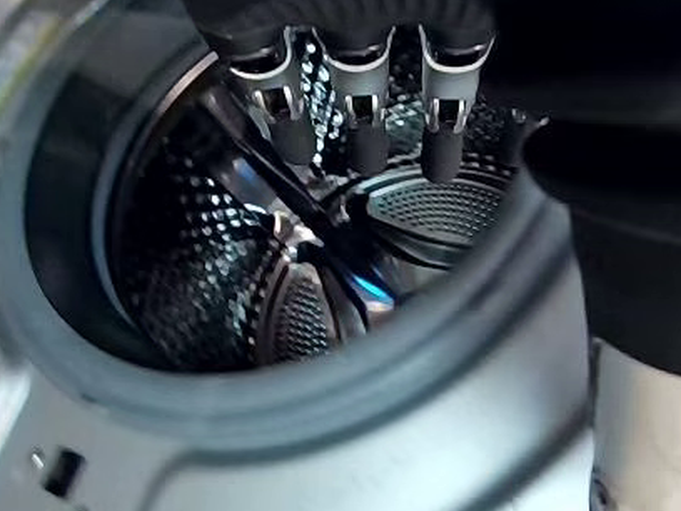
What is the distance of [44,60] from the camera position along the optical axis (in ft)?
1.08

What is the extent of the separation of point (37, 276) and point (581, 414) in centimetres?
24.6

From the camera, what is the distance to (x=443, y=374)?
0.17m

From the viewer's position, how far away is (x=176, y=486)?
7.25 inches

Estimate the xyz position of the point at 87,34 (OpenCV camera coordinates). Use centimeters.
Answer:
(-15.6, -13.9, 33.4)

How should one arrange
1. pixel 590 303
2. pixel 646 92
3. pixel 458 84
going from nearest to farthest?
pixel 646 92 → pixel 590 303 → pixel 458 84

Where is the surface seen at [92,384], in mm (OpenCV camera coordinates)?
(-98, 52, 215)

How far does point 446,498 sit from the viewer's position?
0.15 meters

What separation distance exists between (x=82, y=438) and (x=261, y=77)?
157 millimetres

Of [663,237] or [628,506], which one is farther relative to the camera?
[628,506]

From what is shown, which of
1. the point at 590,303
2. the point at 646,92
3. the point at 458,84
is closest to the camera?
the point at 646,92

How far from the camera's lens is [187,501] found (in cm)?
18.0

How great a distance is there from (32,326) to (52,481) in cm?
7.2

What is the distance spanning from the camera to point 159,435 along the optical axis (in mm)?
195

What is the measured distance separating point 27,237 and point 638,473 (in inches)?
11.34

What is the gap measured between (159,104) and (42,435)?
0.20 m

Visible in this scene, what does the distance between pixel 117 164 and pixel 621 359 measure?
30.8 cm

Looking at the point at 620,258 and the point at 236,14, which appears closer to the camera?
the point at 620,258

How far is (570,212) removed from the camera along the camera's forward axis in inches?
2.52

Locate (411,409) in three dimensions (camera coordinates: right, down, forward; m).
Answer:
(0.024, 0.052, 0.168)

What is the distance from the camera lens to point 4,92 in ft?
1.05

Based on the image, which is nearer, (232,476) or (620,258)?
(620,258)

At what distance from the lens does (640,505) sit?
0.250 ft
